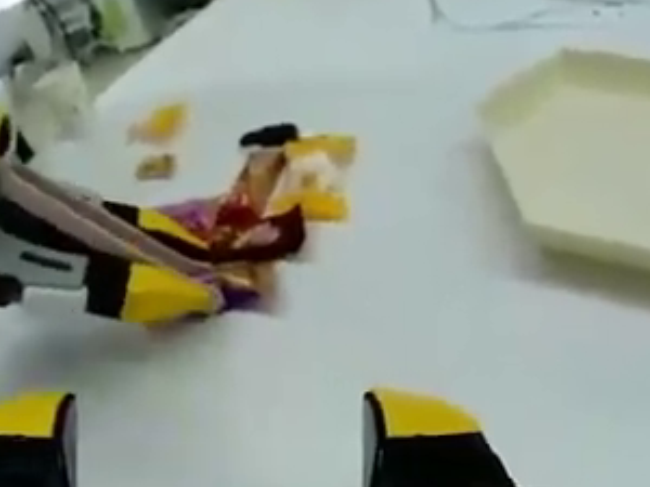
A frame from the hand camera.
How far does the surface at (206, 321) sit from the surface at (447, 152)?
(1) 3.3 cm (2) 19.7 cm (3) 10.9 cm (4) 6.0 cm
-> (2)
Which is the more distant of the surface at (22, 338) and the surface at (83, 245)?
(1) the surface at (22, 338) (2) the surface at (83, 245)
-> (1)
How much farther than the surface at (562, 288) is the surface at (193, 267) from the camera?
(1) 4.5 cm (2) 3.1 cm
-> (1)
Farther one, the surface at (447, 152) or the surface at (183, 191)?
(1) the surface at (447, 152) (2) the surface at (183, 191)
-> (2)
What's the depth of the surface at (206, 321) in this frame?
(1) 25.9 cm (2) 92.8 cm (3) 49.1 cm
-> (1)
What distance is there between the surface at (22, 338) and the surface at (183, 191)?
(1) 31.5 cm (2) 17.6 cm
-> (2)
